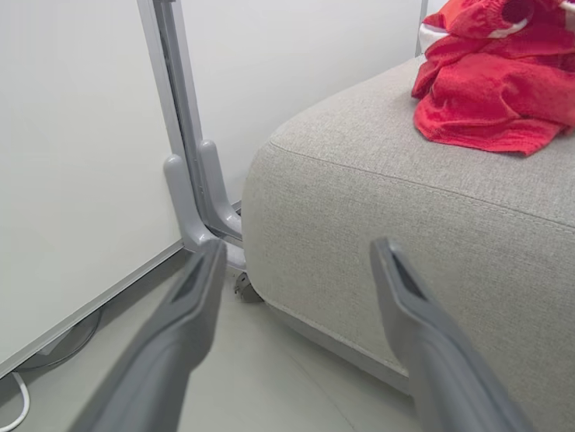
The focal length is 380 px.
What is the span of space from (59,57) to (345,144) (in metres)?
0.369

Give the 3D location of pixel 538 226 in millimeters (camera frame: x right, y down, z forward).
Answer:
(193, 8, 279)

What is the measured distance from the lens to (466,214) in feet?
1.010

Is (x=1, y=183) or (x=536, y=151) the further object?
(x=1, y=183)

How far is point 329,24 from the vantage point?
2.994 ft

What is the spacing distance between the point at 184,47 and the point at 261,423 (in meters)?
0.572

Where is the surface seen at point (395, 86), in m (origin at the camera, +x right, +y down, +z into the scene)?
(0.143, -0.172, 0.497)

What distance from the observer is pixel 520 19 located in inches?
12.26

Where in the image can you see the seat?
(512, 264)

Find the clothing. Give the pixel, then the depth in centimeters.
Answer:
(512, 69), 30.3 centimeters

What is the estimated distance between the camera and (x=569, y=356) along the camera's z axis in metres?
0.277

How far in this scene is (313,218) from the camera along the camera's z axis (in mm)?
402

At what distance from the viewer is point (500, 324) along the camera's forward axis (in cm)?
30.7

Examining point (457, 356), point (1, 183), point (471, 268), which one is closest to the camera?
point (457, 356)

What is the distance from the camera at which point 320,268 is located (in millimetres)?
421

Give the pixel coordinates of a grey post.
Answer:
[200, 185]

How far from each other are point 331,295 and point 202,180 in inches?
15.65

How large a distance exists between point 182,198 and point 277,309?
29.3cm

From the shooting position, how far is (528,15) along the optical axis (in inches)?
12.11

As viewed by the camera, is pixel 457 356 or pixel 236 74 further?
pixel 236 74
